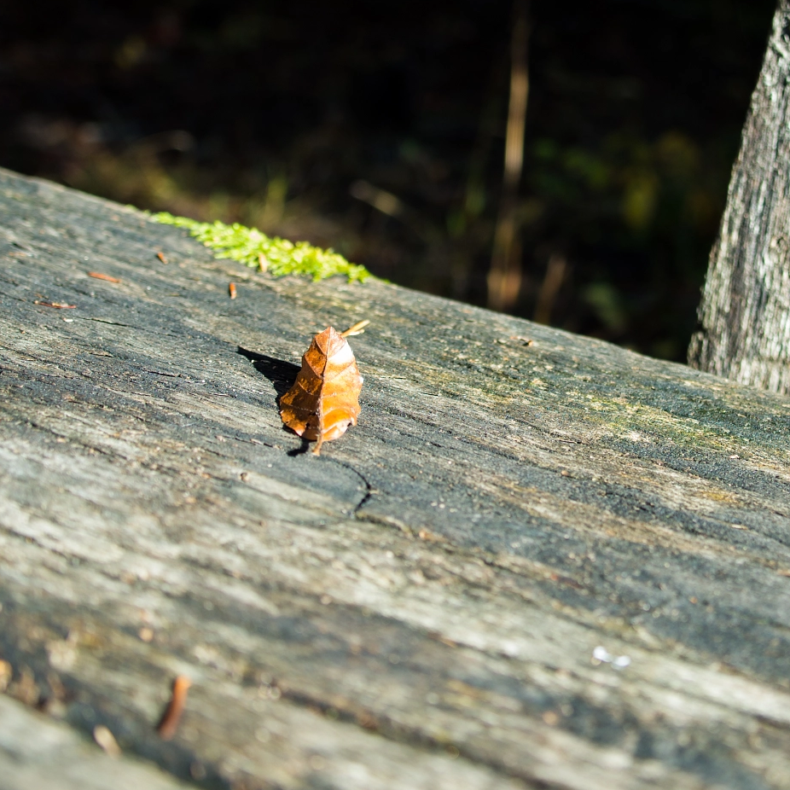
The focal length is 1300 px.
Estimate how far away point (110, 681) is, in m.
0.282
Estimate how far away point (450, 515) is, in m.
0.340
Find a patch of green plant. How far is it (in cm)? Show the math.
Location: (268, 251)
Endpoints: (149, 214), (373, 279)
Apparent size = √((373 − 149)² + (279 − 214)²) = 233 px
Real size ≈ 8.4 cm
Distance = focal length × real size / apparent size = 1300 × 8.4 / 233 = 46.9 cm
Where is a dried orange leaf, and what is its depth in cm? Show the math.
Location: (323, 392)
Endpoints: (313, 451), (338, 333)
Apparent size = √((338 − 313)² + (451 − 333)²) = 121 px
Real size ≈ 3.4 cm
Distance = focal length × real size / apparent size = 1300 × 3.4 / 121 = 36.5 cm
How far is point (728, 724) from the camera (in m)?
0.289
